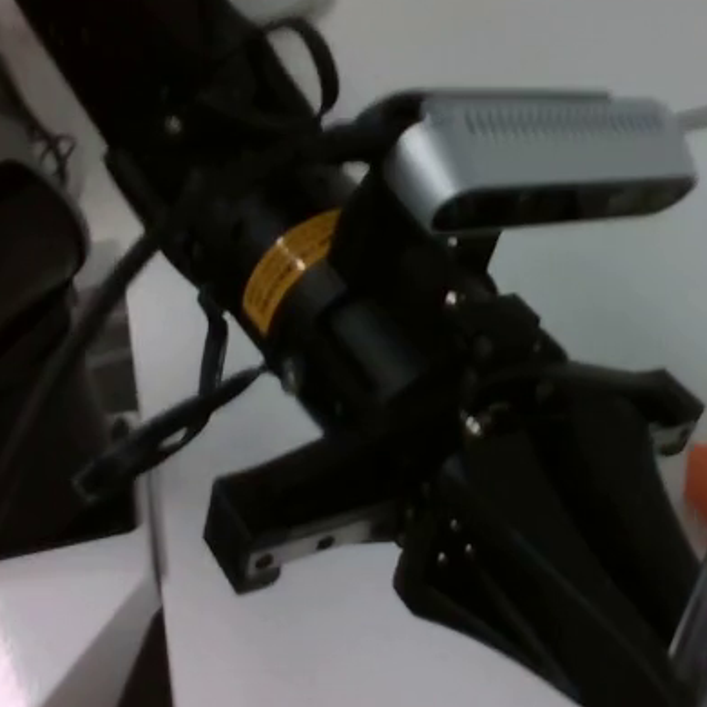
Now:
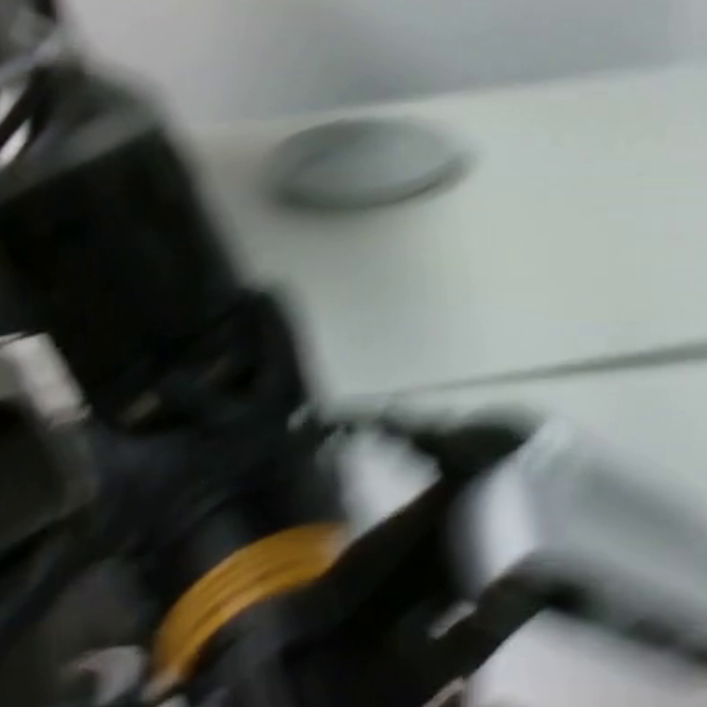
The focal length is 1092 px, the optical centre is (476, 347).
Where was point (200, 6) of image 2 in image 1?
out of view
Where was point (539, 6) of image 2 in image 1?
out of view
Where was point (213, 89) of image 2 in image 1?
out of view
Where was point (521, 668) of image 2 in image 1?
hidden
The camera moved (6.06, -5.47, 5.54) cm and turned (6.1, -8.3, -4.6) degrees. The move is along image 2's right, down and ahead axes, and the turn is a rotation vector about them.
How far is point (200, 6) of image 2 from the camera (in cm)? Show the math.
Same point in image 1: out of view, so can't triangulate
Depth by eye ~ 119.1 cm
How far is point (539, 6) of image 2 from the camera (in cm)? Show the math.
Same point in image 1: out of view, so can't triangulate
Depth by eye ~ 119.7 cm
